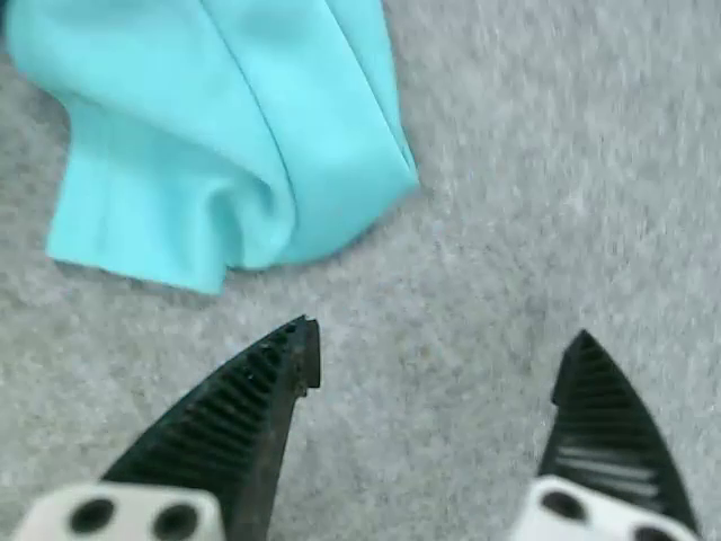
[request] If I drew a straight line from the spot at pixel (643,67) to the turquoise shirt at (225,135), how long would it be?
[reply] 8.0 inches
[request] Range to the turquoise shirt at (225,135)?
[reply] 7.9 inches
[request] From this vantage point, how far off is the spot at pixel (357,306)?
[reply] 9.2 inches
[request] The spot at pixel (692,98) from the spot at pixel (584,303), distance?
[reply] 4.7 inches
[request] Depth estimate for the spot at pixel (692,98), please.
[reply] 10.3 inches
